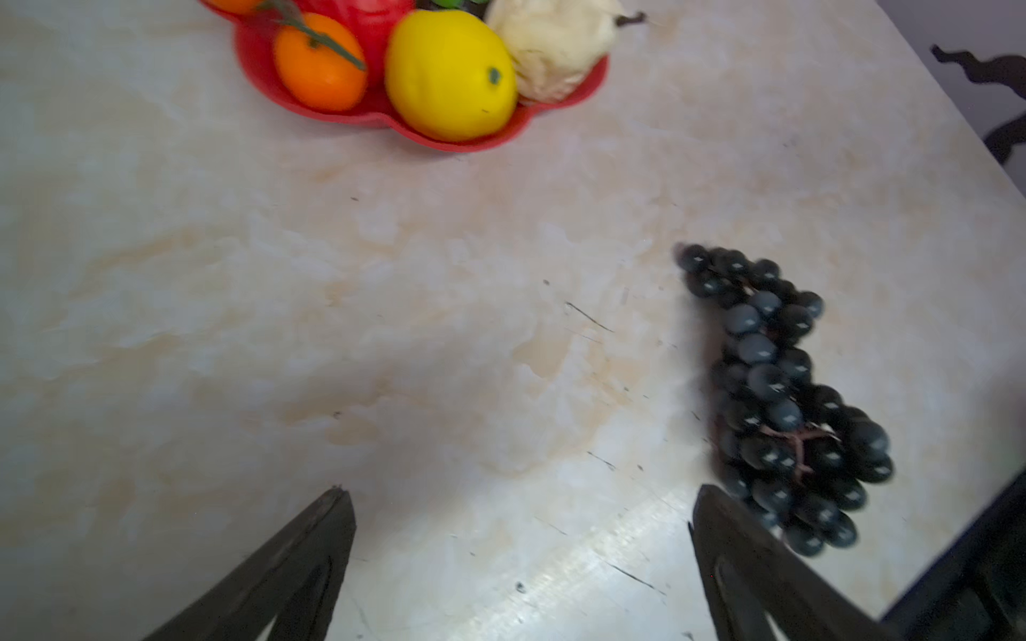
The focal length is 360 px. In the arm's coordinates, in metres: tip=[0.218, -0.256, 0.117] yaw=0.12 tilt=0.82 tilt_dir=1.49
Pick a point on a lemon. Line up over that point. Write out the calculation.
Lemon: pixel (450, 81)
Spot straight below the gripper: (477, 475)
Gap right in the picture ≈ -0.025 m
Gap up in the picture ≈ 0.173 m
Picture right, in the arm's axes = (cos(yaw), sin(yaw)) = (cos(0.12), sin(0.12)) = (0.993, 0.120)
Picture up, in the arm's axes = (-sin(yaw), cos(yaw)) = (-0.120, 0.993)
Move = gap right × picture right + gap up × picture up = -0.025 × (0.993, 0.120) + 0.173 × (-0.120, 0.993) = (-0.046, 0.169) m
New position = tip + move = (0.218, -0.256) + (-0.046, 0.169) = (0.172, -0.087) m
Length of the move = √((-0.046)² + 0.169²) = 0.175 m
Lined up before moving (within 0.02 m)? 0.175 ≥ 0.02, so no
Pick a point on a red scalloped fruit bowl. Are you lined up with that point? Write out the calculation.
Red scalloped fruit bowl: pixel (254, 28)
Spot straight below the gripper: (477, 475)
Gap right in the picture ≈ -0.129 m
Gap up in the picture ≈ 0.210 m
Picture right, in the arm's axes = (cos(yaw), sin(yaw)) = (cos(0.12), sin(0.12)) = (0.993, 0.120)
Picture up, in the arm's axes = (-sin(yaw), cos(yaw)) = (-0.120, 0.993)
Move = gap right × picture right + gap up × picture up = -0.129 × (0.993, 0.120) + 0.210 × (-0.120, 0.993) = (-0.153, 0.193) m
New position = tip + move = (0.218, -0.256) + (-0.153, 0.193) = (0.065, -0.063) m
Length of the move = √((-0.153)² + 0.193²) = 0.246 m
Lined up (within 0.02 m)? 0.246 ≥ 0.02, so no
